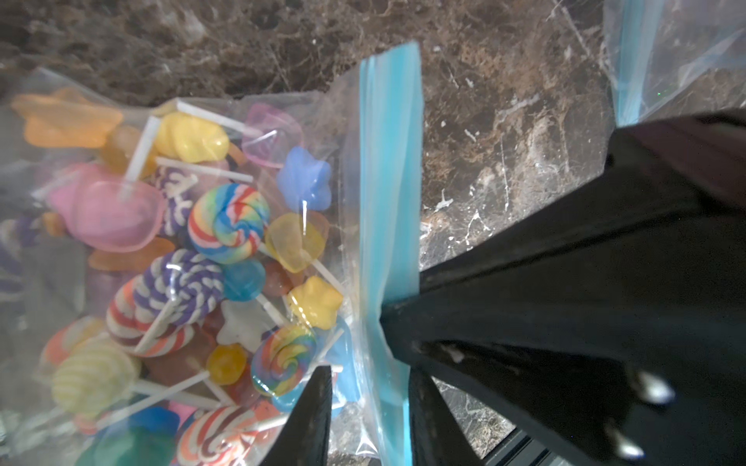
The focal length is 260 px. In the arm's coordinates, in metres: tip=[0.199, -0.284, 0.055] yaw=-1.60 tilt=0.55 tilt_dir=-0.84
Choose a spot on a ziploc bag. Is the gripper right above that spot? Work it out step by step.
Ziploc bag: at (208, 228)
Where the gripper would land: (333, 327)
Offset right in the image ≈ -0.052 m
Offset up in the image ≈ 0.052 m
Image right, in the arm's axes = (cos(yaw), sin(yaw)) = (cos(-1.60), sin(-1.60)) = (-0.029, -1.000)
Image up, in the arm's axes = (-sin(yaw), cos(yaw)) = (1.000, -0.029)
Move = offset right × image right + offset up × image up = -0.052 × (-0.029, -1.000) + 0.052 × (1.000, -0.029) = (0.054, 0.050) m
New position = tip + move = (0.199, -0.284) + (0.054, 0.050) = (0.253, -0.234) m
Length of the move = √(0.054² + 0.050²) = 0.074 m
Lined up (within 0.02 m)? 0.074 ≥ 0.02, so no
